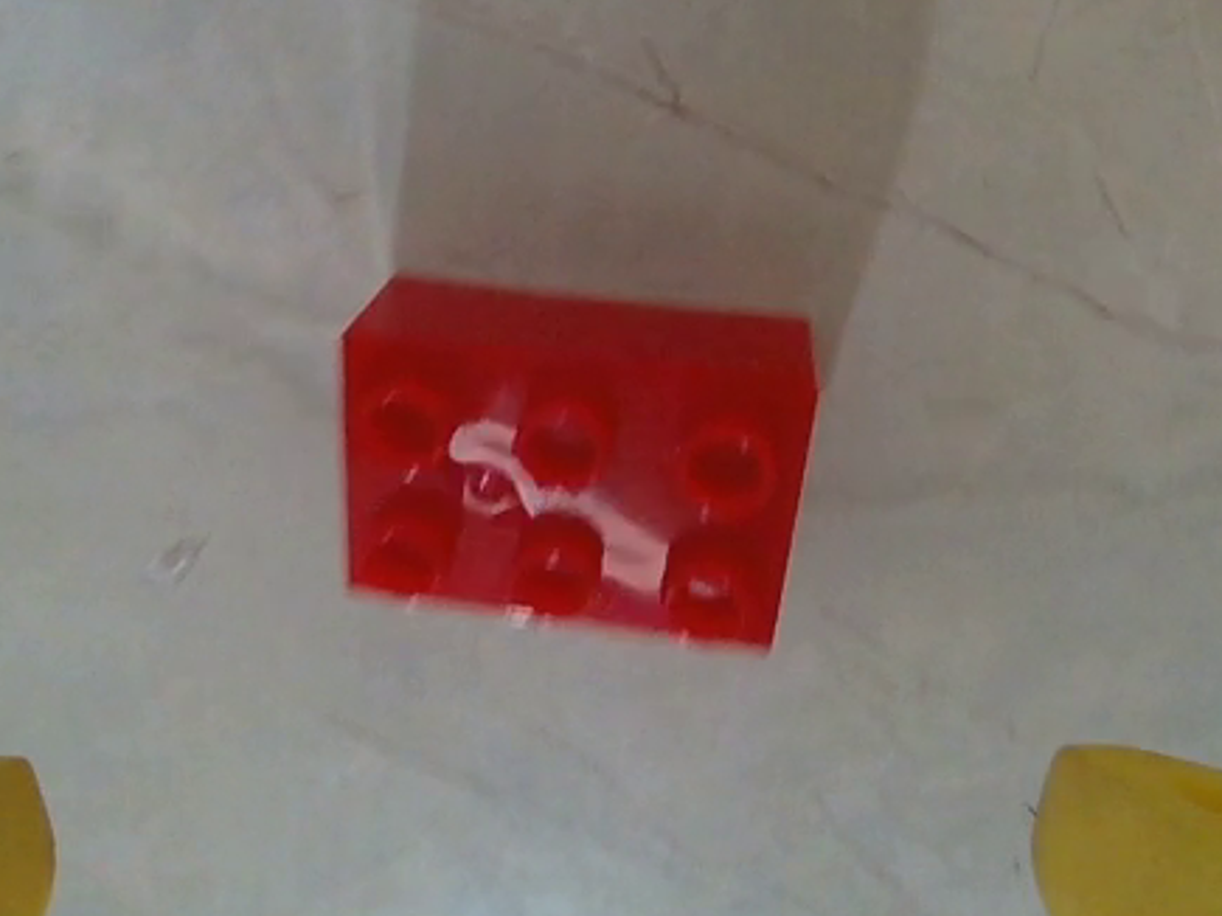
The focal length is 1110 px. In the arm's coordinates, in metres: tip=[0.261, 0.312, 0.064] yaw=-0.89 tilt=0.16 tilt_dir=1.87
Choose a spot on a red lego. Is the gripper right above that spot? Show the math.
Red lego: at (577, 456)
Going straight down, the gripper lands at: (574, 632)
Offset right in the image ≈ 0.000 m
Offset up in the image ≈ 0.021 m
Image right, in the arm's axes = (cos(yaw), sin(yaw)) = (cos(-0.89), sin(-0.89)) = (0.629, -0.777)
Image up, in the arm's axes = (-sin(yaw), cos(yaw)) = (0.777, 0.629)
Move = offset right · image right + offset up · image up = 0.000 · (0.629, -0.777) + 0.021 · (0.777, 0.629) = (0.016, 0.013) m
Goal = tip + move = (0.261, 0.312) + (0.016, 0.013) = (0.277, 0.325) m
Length of the move = √(0.016² + 0.013²) = 0.021 m
Lined up (within 0.02 m)? 0.021 ≥ 0.02, so no
